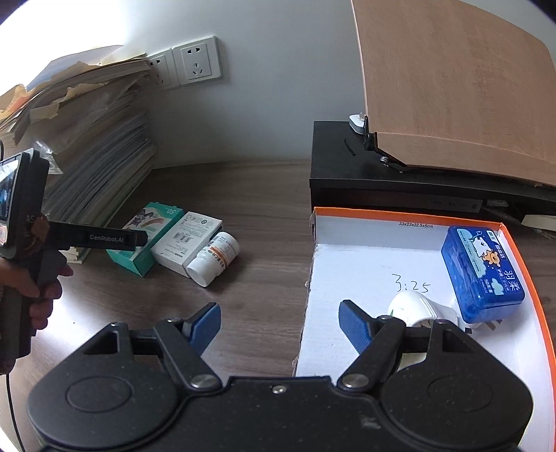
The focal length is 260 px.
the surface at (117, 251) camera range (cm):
27.8
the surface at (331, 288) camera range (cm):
25.0
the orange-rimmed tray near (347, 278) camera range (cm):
25.6
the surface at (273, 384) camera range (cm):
5.6
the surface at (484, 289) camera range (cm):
15.2
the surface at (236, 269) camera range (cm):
28.5
